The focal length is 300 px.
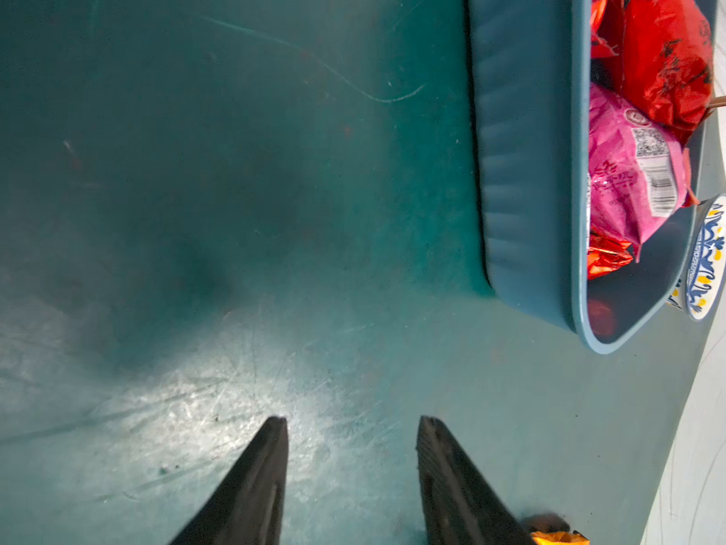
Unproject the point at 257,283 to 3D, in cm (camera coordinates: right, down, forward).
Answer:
(-4.5, 0.4, 12.9)

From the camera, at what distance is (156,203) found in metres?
0.106

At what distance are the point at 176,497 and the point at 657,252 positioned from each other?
0.321 metres

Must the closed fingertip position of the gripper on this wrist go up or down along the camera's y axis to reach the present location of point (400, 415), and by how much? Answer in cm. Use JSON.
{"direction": "down", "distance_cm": 3.2}

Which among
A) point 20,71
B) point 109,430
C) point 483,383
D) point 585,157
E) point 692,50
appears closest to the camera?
point 20,71

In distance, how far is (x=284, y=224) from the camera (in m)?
0.131

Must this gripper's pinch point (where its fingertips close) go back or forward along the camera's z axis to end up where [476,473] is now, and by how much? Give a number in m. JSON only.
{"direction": "back", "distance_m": 0.025}

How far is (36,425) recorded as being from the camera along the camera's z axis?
0.321ft

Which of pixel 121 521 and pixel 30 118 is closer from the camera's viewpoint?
pixel 30 118

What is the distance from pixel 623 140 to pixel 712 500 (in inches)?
27.67

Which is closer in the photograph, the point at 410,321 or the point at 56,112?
the point at 56,112

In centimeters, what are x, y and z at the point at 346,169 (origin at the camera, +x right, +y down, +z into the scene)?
(-0.8, -4.6, 14.3)

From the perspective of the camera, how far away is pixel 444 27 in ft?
0.525

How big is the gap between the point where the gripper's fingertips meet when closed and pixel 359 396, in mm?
73

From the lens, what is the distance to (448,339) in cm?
19.9

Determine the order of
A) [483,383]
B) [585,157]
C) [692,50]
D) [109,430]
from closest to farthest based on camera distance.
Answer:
[109,430] < [585,157] < [692,50] < [483,383]

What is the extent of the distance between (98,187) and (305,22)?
98 mm

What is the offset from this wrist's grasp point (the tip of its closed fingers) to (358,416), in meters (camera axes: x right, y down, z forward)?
(-0.001, 0.026, 0.073)

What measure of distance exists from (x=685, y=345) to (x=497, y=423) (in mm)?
499

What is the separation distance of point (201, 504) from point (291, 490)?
42 millimetres

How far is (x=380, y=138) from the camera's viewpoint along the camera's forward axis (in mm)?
150

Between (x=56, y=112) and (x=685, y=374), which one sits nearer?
(x=56, y=112)

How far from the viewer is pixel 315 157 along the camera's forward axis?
0.438 ft

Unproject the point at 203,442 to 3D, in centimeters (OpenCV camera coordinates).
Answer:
(-6.7, 6.6, 12.7)

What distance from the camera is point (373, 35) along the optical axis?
139 mm

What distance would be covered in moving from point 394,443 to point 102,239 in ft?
0.575

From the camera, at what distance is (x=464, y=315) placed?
204 millimetres
